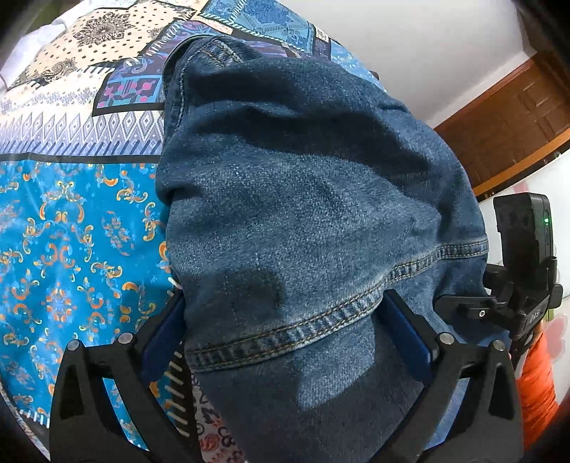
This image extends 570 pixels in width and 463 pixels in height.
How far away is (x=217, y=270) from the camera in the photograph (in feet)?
0.279

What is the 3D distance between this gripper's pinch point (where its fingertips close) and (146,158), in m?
0.149

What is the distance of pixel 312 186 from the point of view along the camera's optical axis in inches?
3.54

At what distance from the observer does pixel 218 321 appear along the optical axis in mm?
82

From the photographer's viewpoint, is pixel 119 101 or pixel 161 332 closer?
pixel 161 332

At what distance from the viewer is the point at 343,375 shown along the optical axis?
7.7 cm

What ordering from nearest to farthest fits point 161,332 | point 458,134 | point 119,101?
point 161,332
point 119,101
point 458,134

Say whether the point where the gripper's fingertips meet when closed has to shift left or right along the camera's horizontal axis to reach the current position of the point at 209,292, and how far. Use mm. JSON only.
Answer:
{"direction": "left", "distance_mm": 31}

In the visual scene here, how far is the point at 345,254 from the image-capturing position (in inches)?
3.49

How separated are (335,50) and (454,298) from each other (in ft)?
1.837

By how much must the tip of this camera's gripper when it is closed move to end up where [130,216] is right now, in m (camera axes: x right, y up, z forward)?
(-0.120, 0.045, 0.010)

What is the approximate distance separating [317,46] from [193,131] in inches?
18.48

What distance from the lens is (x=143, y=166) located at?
0.488 ft

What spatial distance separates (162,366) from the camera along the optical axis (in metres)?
0.066

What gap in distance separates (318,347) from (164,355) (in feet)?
0.213

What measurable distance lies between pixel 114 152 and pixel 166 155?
89 millimetres

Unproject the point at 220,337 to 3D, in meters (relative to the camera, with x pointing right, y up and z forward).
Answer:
(-0.026, -0.044, 0.080)

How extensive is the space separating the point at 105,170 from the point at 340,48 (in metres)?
0.567

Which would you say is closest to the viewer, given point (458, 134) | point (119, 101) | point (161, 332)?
point (161, 332)

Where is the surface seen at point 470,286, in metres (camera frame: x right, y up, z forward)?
(0.136, -0.042, 0.114)

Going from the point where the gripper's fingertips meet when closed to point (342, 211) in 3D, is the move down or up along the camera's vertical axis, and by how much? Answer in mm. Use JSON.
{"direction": "up", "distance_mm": 42}

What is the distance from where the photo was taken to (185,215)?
0.093 meters

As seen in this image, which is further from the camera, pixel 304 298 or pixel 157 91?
pixel 157 91

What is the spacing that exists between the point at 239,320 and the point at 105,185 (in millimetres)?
158

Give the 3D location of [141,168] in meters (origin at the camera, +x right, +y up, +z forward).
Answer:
(-0.119, 0.050, 0.148)

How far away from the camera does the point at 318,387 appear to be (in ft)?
0.239
